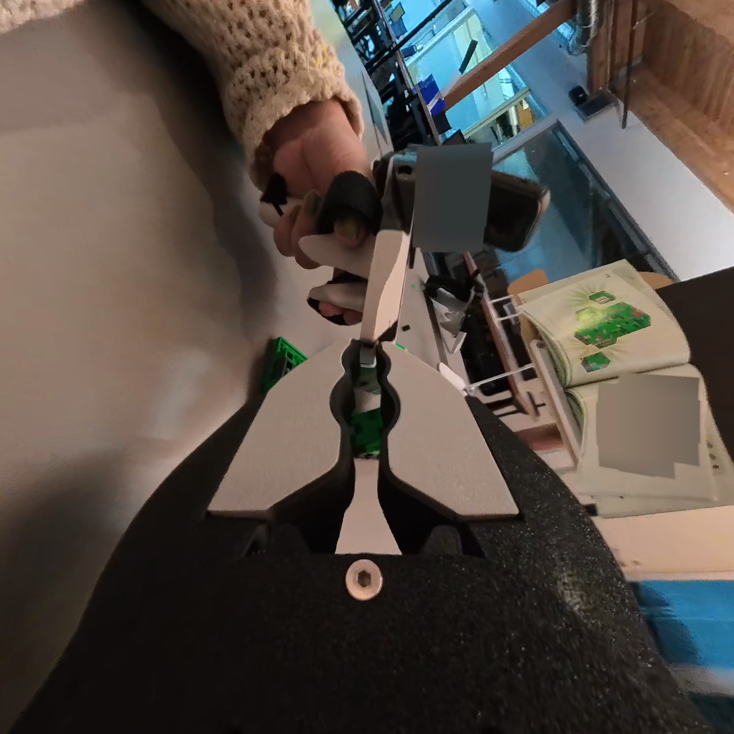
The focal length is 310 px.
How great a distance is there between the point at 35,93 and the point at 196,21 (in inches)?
4.88

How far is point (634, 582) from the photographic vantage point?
2.843 meters

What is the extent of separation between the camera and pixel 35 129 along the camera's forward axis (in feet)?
0.456

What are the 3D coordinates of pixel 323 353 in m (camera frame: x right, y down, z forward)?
(-0.016, -0.005, 0.114)

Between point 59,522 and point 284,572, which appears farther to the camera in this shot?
point 59,522

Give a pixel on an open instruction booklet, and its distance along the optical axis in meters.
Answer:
(608,329), 0.457 meters

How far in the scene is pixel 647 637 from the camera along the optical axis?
0.047 meters

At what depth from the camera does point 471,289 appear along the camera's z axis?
0.647 metres

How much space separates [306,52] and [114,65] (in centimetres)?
11.8

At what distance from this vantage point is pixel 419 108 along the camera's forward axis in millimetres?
3148

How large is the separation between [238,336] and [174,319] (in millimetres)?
39

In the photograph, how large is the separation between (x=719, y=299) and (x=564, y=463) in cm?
344.6

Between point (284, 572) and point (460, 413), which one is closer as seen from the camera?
point (284, 572)

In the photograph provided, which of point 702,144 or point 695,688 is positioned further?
point 702,144

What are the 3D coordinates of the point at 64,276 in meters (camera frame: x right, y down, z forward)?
(-0.127, -0.038, 0.129)

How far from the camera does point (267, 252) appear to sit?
10.00 inches

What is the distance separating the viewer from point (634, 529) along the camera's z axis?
2.881 meters

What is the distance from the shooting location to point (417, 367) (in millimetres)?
107
